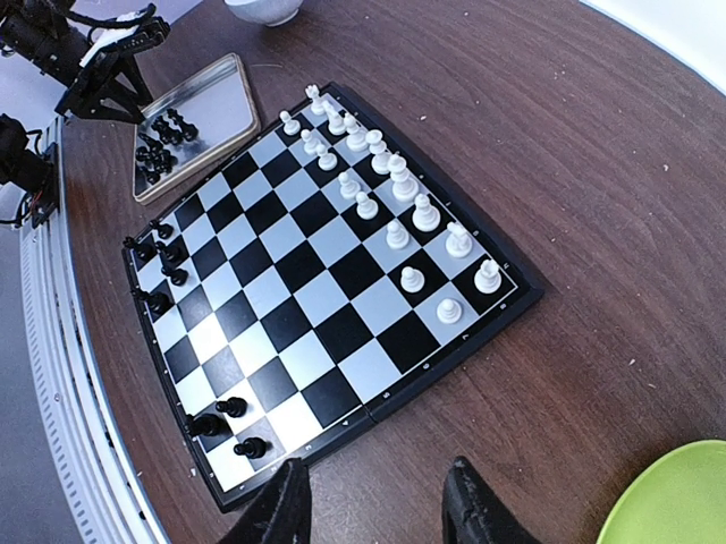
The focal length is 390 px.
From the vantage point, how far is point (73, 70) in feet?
0.915

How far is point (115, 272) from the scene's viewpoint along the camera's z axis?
1.194 ft

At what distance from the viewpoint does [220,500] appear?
23.6cm

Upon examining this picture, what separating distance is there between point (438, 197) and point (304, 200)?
108 millimetres

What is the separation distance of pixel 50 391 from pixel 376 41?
0.561 m

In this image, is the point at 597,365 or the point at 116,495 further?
the point at 116,495

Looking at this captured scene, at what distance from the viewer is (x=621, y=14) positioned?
333 millimetres

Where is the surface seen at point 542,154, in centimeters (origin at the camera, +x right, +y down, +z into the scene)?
(14.4, -9.5, 28.9)

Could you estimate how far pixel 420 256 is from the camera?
0.266 m

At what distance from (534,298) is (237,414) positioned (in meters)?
0.221

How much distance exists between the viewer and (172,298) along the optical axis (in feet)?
1.011

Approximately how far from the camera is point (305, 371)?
0.843 feet

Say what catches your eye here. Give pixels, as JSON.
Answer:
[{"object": "white bowl", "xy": [263, 9]}]

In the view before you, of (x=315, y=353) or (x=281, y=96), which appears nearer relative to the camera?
(x=315, y=353)

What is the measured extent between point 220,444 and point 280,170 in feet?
0.761

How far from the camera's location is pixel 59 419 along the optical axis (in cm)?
31.5

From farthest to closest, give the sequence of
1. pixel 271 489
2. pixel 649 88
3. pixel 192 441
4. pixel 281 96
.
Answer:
pixel 281 96 > pixel 649 88 > pixel 192 441 > pixel 271 489

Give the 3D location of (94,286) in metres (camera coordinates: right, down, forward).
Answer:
(-0.317, 0.020, 0.368)
